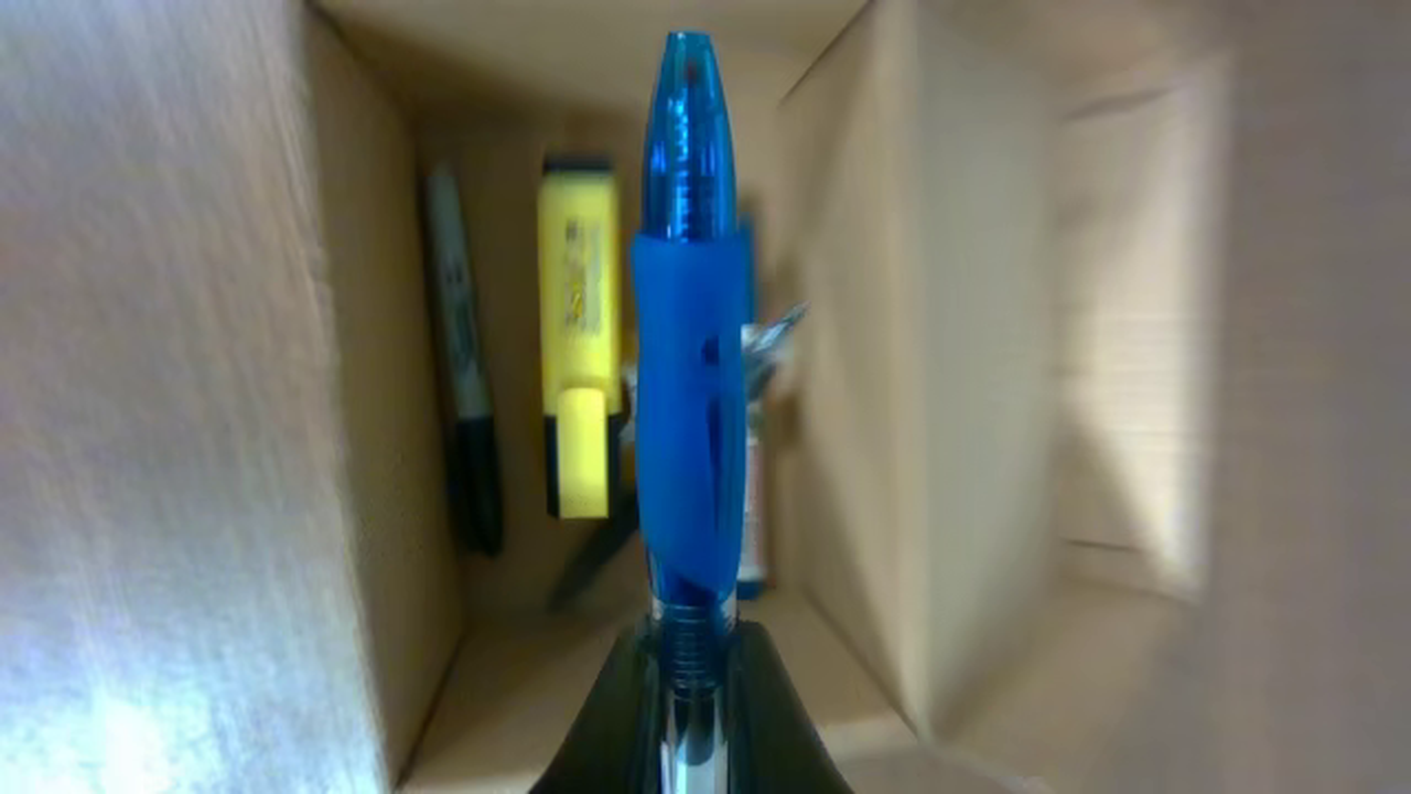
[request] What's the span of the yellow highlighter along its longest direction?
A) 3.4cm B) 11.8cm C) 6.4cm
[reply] B
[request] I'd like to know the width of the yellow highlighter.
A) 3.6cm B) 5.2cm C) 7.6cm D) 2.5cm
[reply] D
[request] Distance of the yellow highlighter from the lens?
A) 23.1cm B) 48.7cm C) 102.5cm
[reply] A
